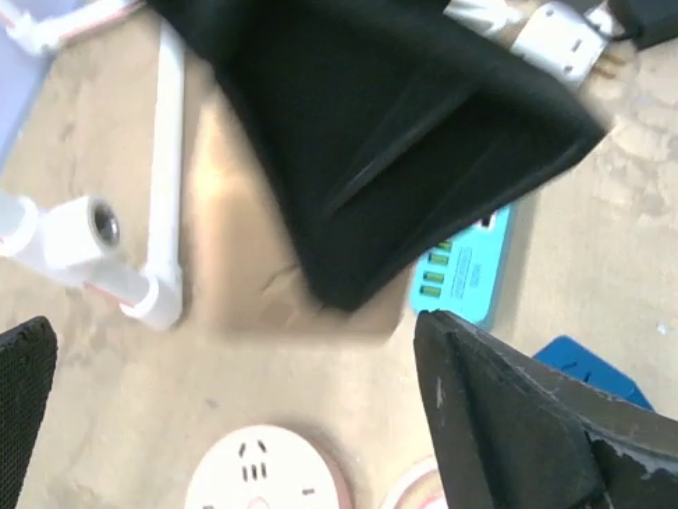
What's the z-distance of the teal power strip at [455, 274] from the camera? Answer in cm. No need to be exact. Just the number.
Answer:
37
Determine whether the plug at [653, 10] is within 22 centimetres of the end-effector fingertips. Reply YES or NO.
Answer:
NO
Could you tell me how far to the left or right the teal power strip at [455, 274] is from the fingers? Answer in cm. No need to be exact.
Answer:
12 to the right
